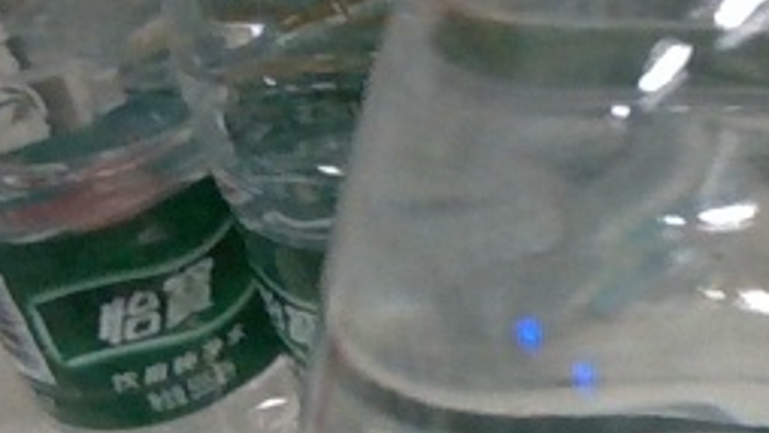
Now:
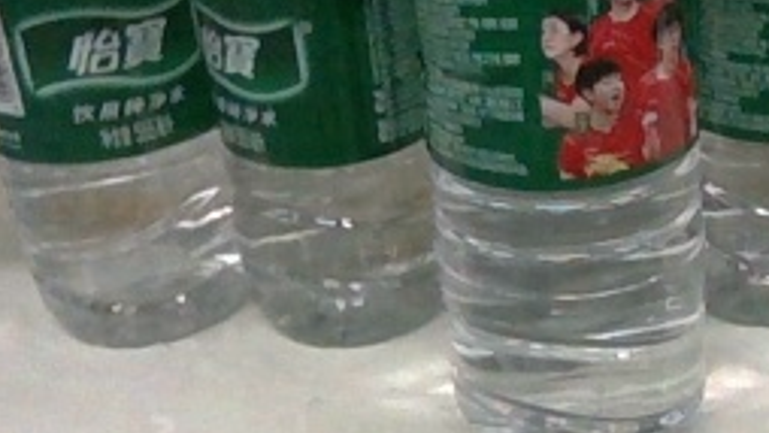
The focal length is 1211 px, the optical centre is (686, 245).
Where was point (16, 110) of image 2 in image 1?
[46, 378]
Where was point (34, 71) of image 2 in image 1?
[60, 343]
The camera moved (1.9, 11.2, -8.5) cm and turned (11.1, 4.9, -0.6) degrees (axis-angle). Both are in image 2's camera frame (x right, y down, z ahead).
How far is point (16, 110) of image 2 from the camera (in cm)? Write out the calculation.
In image 1: (46, 378)
Lens distortion: small
Without the rotation = (46, 378) rotated by (-11.1, -4.9, 0.6) degrees = (-127, 630)
Parallax in y = 630 − 110 = 520 px
Pixels from centre = 630 − 245 = 385 px
Depth = (focal length × move down − pixels from centre × move ahead) / parallax = (1211 × 11.2 − 385 × (-8.5)) / 520 = (13563.2 − (-3272.5)) / 520 = 16835.7 / 520 = 32.4 cm
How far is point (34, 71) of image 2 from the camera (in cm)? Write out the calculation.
In image 1: (60, 343)
Lens distortion: small
Without the rotation = (60, 343) rotated by (-11.1, -4.9, 0.6) degrees = (-106, 590)
Parallax in y = 590 − 71 = 519 px
Pixels from centre = 590 − 245 = 345 px
Depth = (focal length × move down − pixels from centre × move ahead) / parallax = (1211 × 11.2 − 345 × (-8.5)) / 519 = (13563.2 − (-2932.5)) / 519 = 16495.7 / 519 = 31.8 cm
